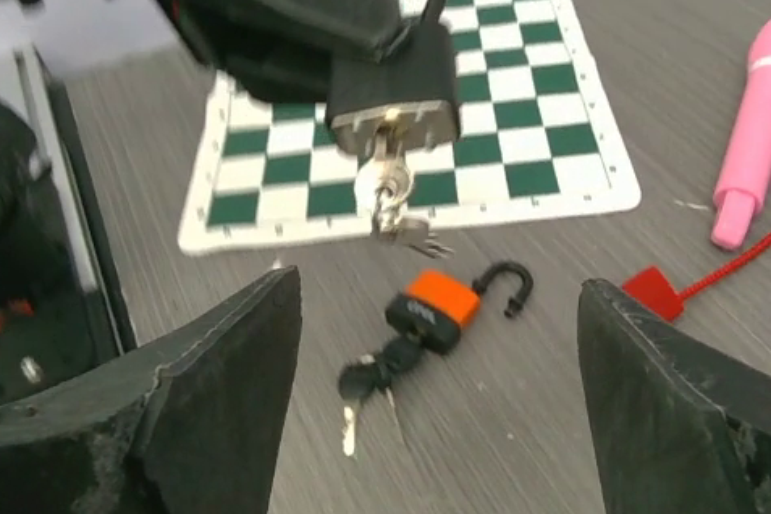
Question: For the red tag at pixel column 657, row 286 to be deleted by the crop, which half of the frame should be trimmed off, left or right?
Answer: right

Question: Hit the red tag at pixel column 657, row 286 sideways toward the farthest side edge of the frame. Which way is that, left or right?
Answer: left

